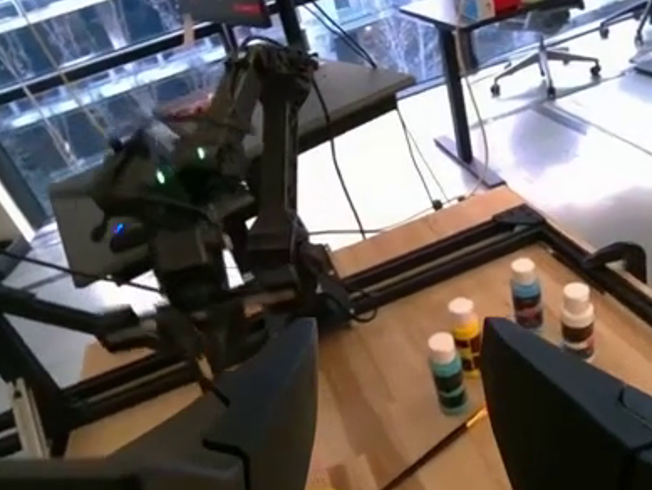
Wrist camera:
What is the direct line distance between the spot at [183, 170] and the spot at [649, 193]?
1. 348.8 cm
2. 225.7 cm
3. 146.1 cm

2

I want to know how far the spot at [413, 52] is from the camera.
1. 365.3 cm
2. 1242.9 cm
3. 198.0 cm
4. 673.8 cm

1

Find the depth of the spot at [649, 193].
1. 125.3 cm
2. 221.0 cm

2

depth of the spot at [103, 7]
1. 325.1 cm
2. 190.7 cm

1

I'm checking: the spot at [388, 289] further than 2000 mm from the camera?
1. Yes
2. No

2

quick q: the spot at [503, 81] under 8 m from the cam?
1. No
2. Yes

2

